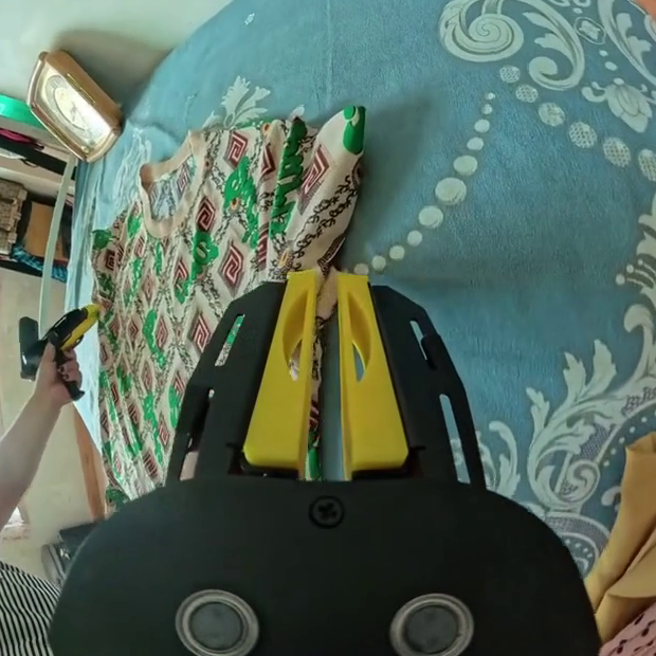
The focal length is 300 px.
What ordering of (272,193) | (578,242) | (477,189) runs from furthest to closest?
(272,193) → (477,189) → (578,242)

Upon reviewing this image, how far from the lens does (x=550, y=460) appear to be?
0.128 m

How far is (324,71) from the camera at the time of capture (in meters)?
0.208

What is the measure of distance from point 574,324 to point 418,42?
0.234m

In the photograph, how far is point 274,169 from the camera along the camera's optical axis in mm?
232

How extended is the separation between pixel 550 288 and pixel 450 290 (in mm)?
57

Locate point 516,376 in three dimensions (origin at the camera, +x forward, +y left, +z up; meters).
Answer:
(0.141, -0.101, -0.029)

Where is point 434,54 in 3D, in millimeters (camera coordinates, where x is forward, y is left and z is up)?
(152, -82, 202)

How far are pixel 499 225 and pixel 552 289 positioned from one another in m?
0.046

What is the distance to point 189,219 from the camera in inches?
12.38

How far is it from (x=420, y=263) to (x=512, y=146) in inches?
3.70

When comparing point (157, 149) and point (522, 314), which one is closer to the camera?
point (522, 314)

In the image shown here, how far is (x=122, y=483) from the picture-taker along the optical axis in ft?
1.470

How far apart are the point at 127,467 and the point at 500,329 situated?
0.591m

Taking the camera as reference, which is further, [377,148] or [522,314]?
[377,148]

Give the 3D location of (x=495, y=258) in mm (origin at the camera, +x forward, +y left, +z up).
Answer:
(146, -94, 36)

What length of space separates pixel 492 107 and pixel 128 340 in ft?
1.792

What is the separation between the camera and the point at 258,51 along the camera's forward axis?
0.258 m

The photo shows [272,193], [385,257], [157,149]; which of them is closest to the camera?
[385,257]

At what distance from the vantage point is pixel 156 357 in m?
0.364

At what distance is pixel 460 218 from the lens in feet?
0.513

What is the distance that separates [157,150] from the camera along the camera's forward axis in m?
0.400

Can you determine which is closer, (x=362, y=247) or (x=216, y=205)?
(x=362, y=247)
